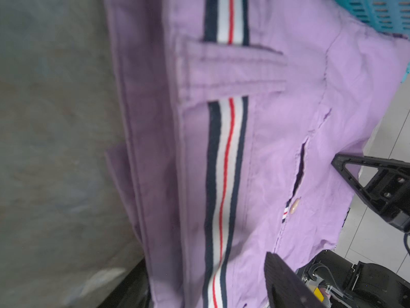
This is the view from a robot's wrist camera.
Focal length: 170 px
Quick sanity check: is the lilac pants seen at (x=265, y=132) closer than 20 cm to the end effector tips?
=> yep
